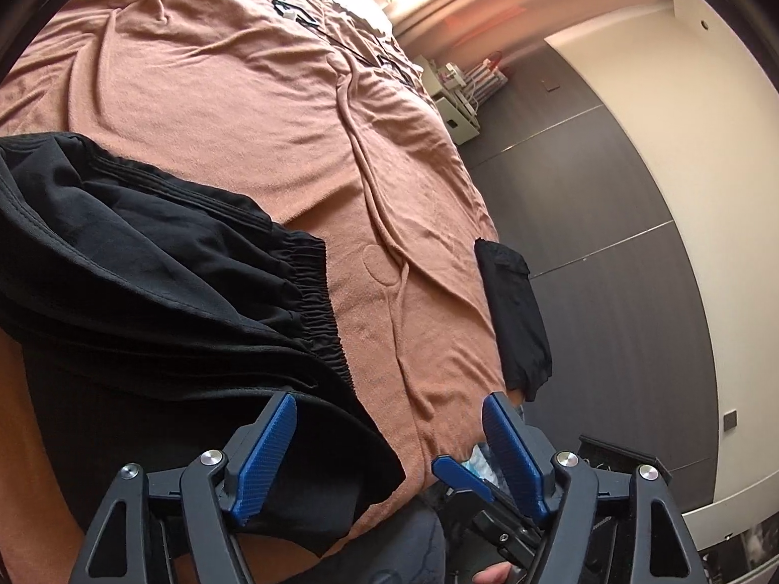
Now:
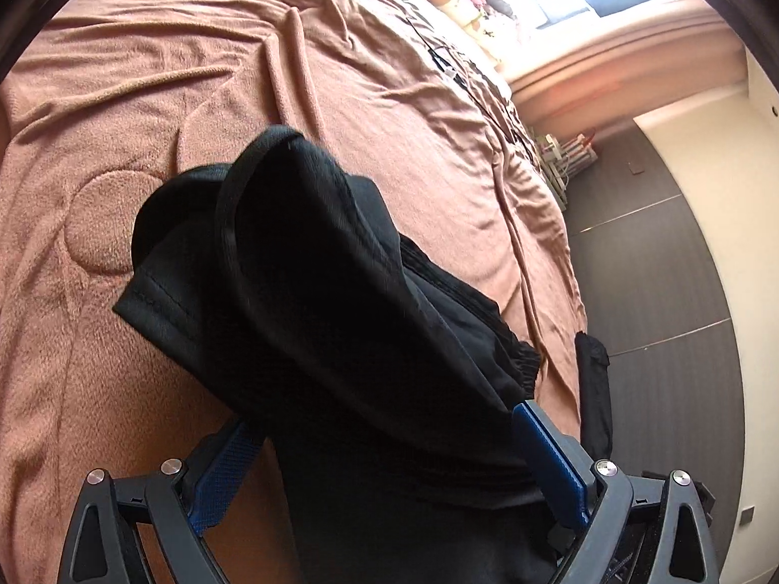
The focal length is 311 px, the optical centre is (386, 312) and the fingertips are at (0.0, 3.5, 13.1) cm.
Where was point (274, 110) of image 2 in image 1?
[66, 108]
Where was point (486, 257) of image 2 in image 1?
[299, 168]
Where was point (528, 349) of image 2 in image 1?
[302, 237]
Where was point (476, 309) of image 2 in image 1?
[212, 205]
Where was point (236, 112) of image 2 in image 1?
[39, 122]
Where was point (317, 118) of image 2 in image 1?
[101, 99]
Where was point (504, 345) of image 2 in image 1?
[251, 237]
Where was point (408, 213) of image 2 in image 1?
[184, 146]
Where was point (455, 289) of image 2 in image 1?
[179, 189]
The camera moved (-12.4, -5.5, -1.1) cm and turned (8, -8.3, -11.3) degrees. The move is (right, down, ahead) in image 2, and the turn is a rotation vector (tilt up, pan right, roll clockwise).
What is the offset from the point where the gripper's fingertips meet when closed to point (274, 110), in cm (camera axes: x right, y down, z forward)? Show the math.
In image 1: (66, 108)
Lens distortion: too large to triangulate
Estimated depth ≈ 16.4 cm
Right of the camera ≈ -7.4 cm
Down from the camera ≈ -13.3 cm
From the fingertips = (right, down, depth) − fingertips = (-7.4, -13.3, 16.4) − (0.0, 3.5, 13.1) = (-7.4, -16.8, 3.3) cm
Between the fingers? no
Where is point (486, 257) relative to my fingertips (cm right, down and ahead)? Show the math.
In image 1: (299, 168)
Lens distortion: too large to triangulate
Estimated depth ≈ 31.2 cm
Right of the camera ≈ 10.5 cm
Down from the camera ≈ -5.8 cm
From the fingertips = (right, down, depth) − fingertips = (10.5, -5.8, 31.2) − (0.0, 3.5, 13.1) = (10.5, -9.3, 18.1) cm
Between the fingers? no
